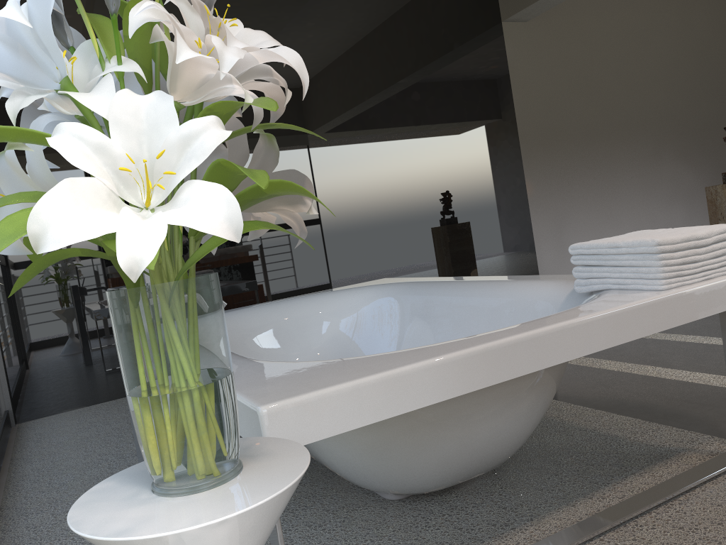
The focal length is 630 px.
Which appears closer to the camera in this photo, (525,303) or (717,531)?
(717,531)

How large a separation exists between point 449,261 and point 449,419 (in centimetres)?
353

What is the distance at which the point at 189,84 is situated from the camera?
0.70 meters

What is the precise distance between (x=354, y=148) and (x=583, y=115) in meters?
2.35

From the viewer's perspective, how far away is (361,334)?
293 centimetres

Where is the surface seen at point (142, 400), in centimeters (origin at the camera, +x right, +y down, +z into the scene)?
(-27, 16, 76)

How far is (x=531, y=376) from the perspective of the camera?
1568 millimetres

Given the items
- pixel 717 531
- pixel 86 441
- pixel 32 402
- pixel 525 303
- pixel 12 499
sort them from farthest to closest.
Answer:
1. pixel 32 402
2. pixel 86 441
3. pixel 12 499
4. pixel 525 303
5. pixel 717 531

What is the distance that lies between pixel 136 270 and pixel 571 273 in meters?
5.34

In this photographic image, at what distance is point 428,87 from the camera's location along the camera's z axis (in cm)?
492

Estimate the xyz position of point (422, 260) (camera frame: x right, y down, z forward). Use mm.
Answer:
(462, -42, 4853)

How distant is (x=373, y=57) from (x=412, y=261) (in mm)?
1560

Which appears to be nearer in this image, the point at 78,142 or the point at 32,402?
the point at 78,142

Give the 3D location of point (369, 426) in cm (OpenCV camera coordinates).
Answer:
(1, 38, 149)

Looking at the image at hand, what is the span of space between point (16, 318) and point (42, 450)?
3.31ft

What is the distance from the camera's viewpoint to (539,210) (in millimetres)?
5389

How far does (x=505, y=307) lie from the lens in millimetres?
2206

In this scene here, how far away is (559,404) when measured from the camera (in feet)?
7.82

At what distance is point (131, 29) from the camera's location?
0.69 metres

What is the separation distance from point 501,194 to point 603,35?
195 centimetres

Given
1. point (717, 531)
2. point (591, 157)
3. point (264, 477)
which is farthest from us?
point (591, 157)

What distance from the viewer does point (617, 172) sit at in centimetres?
583

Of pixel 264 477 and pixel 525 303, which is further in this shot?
pixel 525 303
